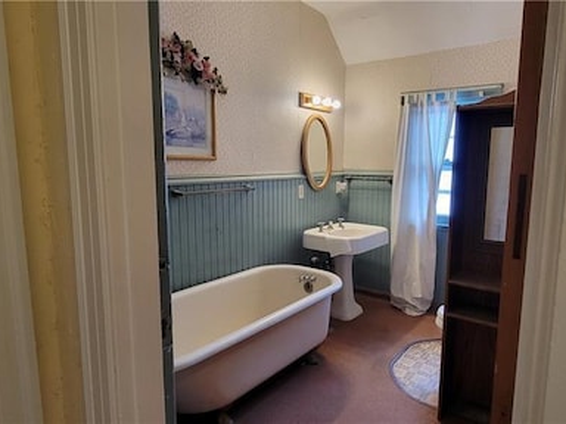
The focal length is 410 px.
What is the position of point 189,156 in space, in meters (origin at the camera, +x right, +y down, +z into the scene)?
(-0.55, -0.33, 2.54)

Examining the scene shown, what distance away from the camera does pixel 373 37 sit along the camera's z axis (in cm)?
332

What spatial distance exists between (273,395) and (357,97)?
8.46ft

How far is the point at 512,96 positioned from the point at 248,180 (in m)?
1.77

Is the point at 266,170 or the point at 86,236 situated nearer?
the point at 86,236

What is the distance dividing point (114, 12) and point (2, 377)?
0.64 meters

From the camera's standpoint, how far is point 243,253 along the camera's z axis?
3.01 meters

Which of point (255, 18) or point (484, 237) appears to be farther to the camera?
point (255, 18)

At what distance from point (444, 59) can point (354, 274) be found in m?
2.06

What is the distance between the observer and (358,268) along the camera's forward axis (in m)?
3.89

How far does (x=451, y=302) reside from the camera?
1.95m

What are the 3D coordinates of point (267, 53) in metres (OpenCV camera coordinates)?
(-0.10, -1.13, 2.96)

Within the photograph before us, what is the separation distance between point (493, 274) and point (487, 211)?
0.32 metres

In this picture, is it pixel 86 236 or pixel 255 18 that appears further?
pixel 255 18

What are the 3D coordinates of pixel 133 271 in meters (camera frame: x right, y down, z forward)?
(-0.27, 0.11, 0.78)

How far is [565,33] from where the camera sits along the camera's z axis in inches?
12.8

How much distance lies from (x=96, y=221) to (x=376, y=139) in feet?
10.5

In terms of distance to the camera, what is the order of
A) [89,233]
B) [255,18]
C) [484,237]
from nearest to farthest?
[89,233] < [484,237] < [255,18]

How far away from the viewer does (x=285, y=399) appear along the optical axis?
2271mm

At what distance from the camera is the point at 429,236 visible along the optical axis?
333 cm

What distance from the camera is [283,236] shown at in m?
3.29

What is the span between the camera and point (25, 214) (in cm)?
76

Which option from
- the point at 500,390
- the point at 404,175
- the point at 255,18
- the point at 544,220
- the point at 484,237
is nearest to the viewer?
the point at 544,220
